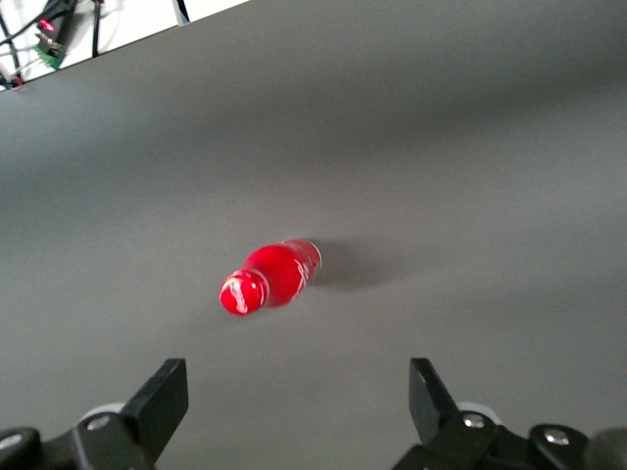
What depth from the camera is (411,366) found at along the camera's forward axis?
0.425ft

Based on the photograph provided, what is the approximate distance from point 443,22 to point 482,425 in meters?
0.405

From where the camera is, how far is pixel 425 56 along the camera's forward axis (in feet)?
1.270

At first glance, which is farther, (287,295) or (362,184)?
(362,184)

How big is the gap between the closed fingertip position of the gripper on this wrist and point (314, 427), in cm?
30.7

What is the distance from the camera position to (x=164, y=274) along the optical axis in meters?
0.435

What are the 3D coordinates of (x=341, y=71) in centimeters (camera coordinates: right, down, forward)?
(2.5, -17.4, 40.0)

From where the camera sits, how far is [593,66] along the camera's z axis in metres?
0.365

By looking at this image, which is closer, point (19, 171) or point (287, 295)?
point (287, 295)

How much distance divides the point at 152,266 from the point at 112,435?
14.58 inches

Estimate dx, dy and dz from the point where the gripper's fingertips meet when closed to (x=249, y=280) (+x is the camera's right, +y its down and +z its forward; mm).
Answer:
(-34, -25, 86)

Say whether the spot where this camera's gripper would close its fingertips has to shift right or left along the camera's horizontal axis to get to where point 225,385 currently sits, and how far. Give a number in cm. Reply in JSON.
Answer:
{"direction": "left", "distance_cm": 9.6}

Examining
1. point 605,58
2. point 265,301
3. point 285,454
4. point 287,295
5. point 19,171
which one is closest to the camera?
point 265,301

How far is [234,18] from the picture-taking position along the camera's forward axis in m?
0.413

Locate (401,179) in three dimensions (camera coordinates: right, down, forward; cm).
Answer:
(8.7, -5.9, 39.5)

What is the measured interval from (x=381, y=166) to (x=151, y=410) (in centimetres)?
33.1

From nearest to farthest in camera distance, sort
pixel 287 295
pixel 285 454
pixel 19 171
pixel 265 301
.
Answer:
pixel 265 301 → pixel 287 295 → pixel 285 454 → pixel 19 171

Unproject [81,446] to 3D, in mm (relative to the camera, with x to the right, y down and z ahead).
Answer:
(-57, 51, 90)

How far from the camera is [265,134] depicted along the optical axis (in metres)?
0.413

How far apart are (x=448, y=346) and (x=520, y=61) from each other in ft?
0.982

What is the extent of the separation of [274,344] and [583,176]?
362 millimetres

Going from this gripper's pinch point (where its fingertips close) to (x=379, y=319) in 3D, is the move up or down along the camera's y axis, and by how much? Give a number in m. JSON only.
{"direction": "down", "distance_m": 0.037}

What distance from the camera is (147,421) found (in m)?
0.112

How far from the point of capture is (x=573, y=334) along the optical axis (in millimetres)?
377

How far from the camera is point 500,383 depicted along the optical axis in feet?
1.275

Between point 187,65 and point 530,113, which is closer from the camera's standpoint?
point 530,113

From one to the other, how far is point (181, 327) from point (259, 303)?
9.31 inches
